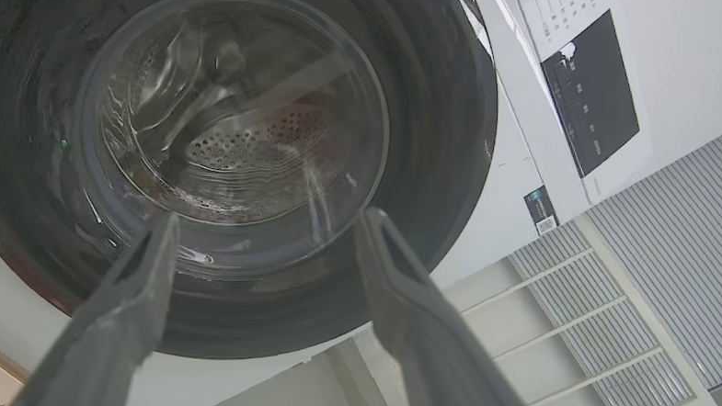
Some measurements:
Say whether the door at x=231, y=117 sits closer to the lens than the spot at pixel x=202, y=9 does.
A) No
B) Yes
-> A
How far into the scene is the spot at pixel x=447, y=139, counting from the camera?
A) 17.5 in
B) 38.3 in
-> A
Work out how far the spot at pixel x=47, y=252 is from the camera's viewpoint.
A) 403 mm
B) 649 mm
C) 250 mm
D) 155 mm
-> A
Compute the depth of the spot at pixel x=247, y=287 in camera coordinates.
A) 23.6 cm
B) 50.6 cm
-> B
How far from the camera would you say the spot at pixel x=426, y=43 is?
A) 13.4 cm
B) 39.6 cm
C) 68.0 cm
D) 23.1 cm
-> B
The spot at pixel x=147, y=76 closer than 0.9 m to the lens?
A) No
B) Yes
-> B
